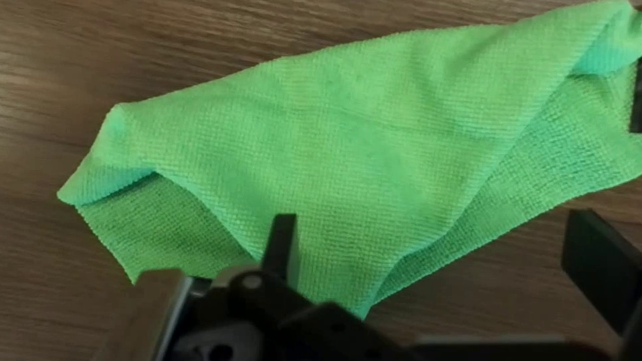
From the camera's viewpoint, the closer of the spot at pixel x=466, y=317 and the spot at pixel x=352, y=64 is the spot at pixel x=352, y=64.
The distance from the camera to the spot at pixel x=114, y=25 is 240 mm.
From the lens, the spot at pixel x=103, y=89 is about 248 mm away.
The picture puts the spot at pixel x=138, y=266 at a depth of 251 mm.
Of the spot at pixel x=153, y=111 and the spot at pixel x=26, y=176, the one sitting further away is the spot at pixel x=26, y=176.
